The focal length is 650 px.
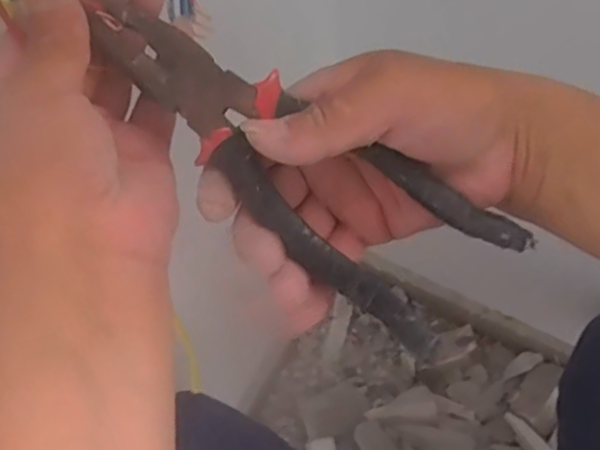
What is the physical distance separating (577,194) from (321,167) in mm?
113

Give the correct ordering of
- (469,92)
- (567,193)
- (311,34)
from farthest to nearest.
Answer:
(311,34) → (567,193) → (469,92)

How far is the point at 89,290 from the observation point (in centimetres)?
22.2

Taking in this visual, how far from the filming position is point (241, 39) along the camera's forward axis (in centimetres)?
55.9

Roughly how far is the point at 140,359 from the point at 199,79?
11.7 cm

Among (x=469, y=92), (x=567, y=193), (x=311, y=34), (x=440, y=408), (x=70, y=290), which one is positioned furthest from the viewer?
(x=440, y=408)

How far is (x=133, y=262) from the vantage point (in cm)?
23.5

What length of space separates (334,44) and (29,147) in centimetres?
37.3

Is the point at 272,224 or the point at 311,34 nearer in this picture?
the point at 272,224

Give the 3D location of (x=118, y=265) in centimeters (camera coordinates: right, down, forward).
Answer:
(-6.5, 1.4, 23.0)

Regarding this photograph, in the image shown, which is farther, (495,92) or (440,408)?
(440,408)

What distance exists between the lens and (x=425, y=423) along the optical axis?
0.790 metres

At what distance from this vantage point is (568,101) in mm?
272

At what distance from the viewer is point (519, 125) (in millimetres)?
274

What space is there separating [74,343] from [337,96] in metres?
0.134

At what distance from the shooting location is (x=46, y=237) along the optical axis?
216 millimetres

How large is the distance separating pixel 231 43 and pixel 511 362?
57.0cm

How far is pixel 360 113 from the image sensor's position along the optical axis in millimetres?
251

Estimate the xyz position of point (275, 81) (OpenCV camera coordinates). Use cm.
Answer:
(-1.0, -6.0, 27.0)

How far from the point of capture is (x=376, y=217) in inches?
11.76

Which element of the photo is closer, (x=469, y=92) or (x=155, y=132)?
(x=469, y=92)

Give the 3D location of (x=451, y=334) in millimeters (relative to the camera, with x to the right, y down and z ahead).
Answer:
(205, 148, 871)

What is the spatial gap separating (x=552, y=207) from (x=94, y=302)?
0.198 meters
